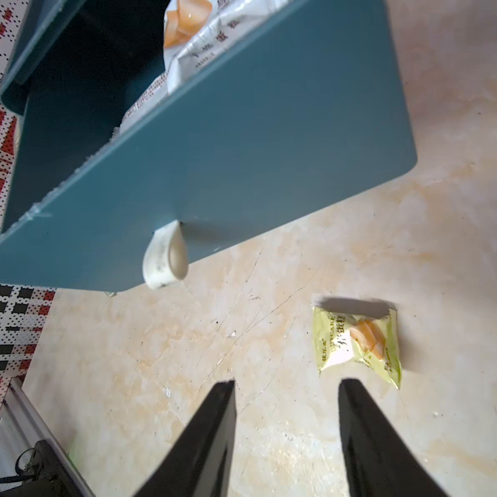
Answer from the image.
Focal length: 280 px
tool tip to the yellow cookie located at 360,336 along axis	10 centimeters
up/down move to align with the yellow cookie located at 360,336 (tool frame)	down by 6 centimeters
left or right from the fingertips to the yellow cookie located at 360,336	right
